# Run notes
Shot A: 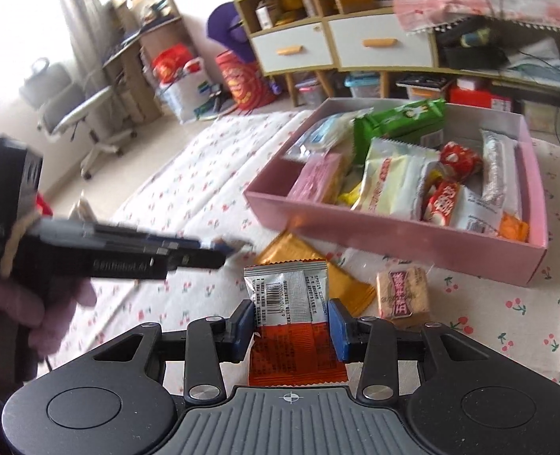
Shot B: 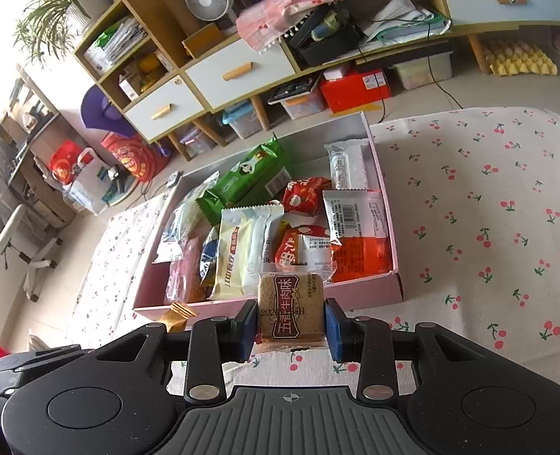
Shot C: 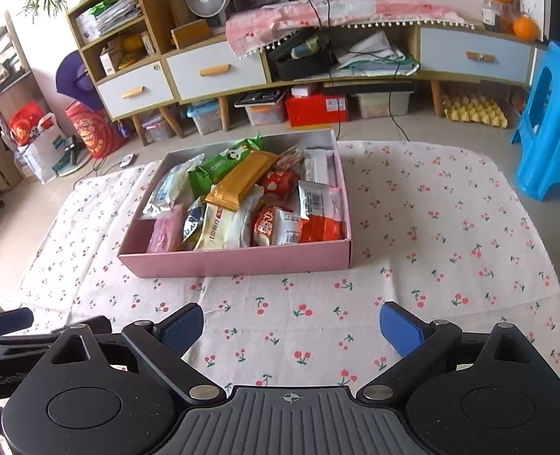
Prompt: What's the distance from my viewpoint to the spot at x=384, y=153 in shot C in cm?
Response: Roughly 39.7 cm from the viewpoint.

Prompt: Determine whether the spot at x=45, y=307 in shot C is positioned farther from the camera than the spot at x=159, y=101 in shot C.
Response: No.

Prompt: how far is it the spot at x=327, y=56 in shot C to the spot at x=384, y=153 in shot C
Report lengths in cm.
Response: Close to 69.6 cm.

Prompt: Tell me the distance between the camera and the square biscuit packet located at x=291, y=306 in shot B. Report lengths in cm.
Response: 13.2 cm from the camera.

